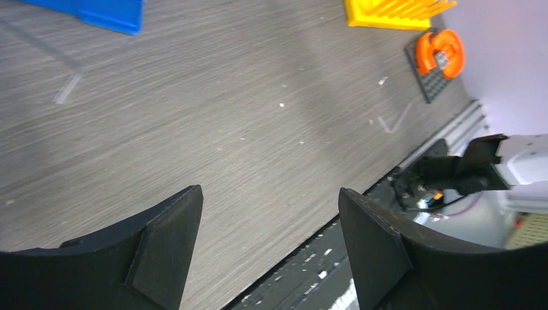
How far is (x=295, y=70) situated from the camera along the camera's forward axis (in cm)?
42.0

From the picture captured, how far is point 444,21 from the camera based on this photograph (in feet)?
2.173

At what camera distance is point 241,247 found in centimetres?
35.7

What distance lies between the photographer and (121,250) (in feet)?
0.229

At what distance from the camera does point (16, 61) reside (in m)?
0.258

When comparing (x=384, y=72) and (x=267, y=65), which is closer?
(x=267, y=65)

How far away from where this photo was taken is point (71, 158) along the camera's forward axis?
0.897ft

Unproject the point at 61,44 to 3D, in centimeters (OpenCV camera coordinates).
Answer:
(-21.2, -11.1, 27.6)

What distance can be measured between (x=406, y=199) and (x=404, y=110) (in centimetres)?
17.4

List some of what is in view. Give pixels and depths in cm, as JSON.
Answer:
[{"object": "dark grey plate", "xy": [430, 81], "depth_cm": 58.2}]

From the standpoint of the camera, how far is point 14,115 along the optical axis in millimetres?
254

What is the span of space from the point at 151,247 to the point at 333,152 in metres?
0.385

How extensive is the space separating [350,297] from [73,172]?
1.366 feet

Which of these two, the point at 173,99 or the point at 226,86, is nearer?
the point at 173,99

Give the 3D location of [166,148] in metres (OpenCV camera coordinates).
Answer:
(-0.123, -0.009, 0.319)

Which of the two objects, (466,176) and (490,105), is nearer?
(466,176)

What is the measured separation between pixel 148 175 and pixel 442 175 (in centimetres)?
48.6

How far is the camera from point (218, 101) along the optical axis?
0.355 metres
